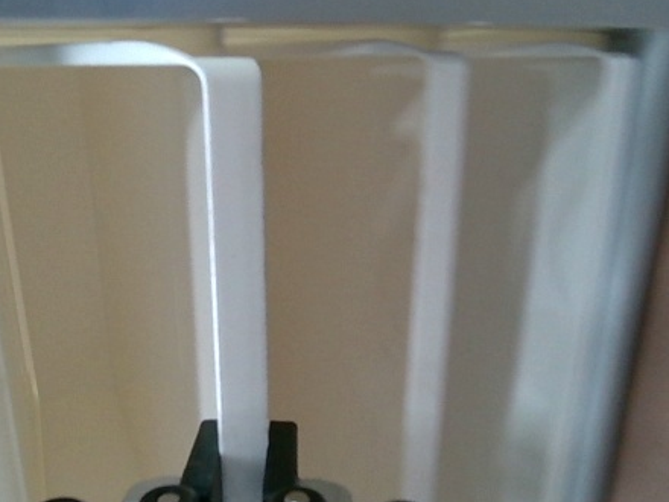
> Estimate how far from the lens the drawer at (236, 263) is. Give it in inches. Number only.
4.9
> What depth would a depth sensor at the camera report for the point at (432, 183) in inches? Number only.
6.9
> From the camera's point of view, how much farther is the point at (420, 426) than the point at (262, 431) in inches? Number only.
3.1
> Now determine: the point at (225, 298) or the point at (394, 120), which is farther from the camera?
point at (394, 120)
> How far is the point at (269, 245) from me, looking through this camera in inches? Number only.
10.2
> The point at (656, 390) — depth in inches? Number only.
8.7
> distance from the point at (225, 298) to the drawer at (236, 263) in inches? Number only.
0.3
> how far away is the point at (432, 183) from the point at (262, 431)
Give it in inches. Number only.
3.4
